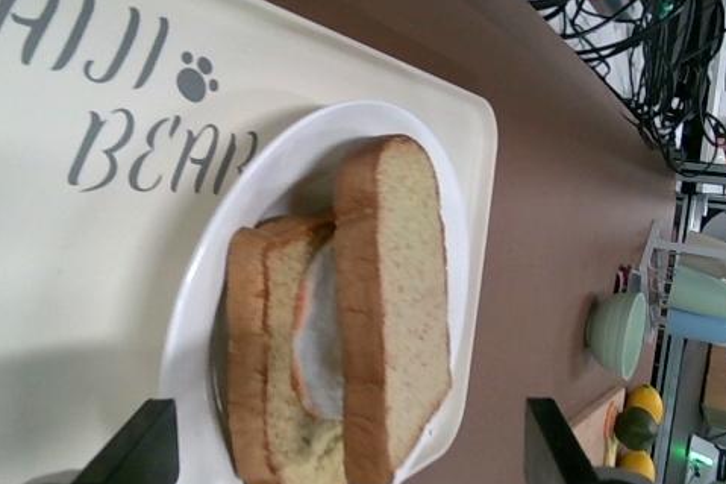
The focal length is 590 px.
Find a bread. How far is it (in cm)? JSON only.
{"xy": [390, 235], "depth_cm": 24.9}
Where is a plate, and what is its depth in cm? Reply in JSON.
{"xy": [288, 178], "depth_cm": 26.4}
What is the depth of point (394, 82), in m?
0.347
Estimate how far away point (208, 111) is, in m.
0.242
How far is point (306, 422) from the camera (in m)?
0.263
